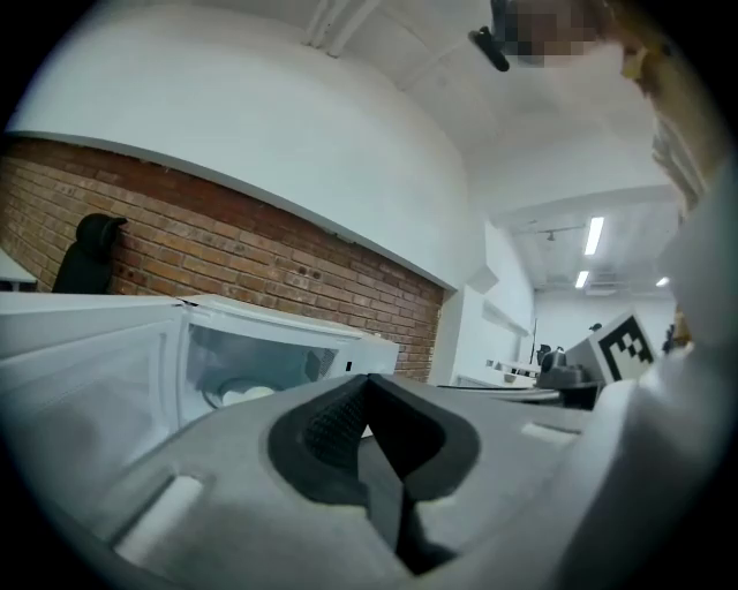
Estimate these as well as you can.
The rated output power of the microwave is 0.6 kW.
### how far the white dish at (245, 394) from pixel (322, 287)
Round it.
0.59 m

### Find the distance between the white dish at (245, 394) and the camera. Round it.
0.31 m

### Find the depth of pixel (446, 263). Round it.
1.25 m

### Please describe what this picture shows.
The picture shows a wide-angle view past a gripper with black fingertips toward an open white microwave, with a brick wall, a dark chair and a bright white room beyond.

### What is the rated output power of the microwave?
0.6 kW

### What's the depth of pixel (318, 207) in this frame? Round it.
0.70 m

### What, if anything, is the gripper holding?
The gripper does not appear to be holding anything.

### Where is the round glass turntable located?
The round glass turntable is inside the open white microwave.

